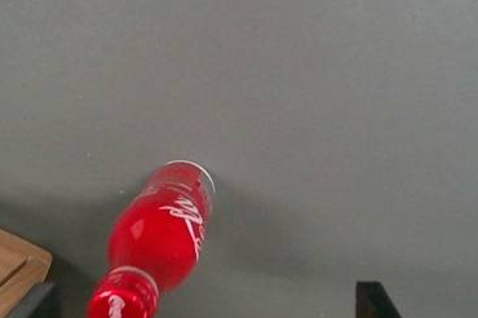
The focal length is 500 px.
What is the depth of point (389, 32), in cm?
36.4
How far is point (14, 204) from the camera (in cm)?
38.8
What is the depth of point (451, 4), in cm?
36.0
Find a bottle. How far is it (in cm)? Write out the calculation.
Location: (155, 243)
Edges: (115, 226), (183, 278)
Span in the image = sqrt((183 - 115)**2 + (278 - 226)**2) = 86 px
Real span ~ 4.8 cm
Distance = focal length * real span / span in the image = 500 * 4.8 / 86 = 27.9 cm
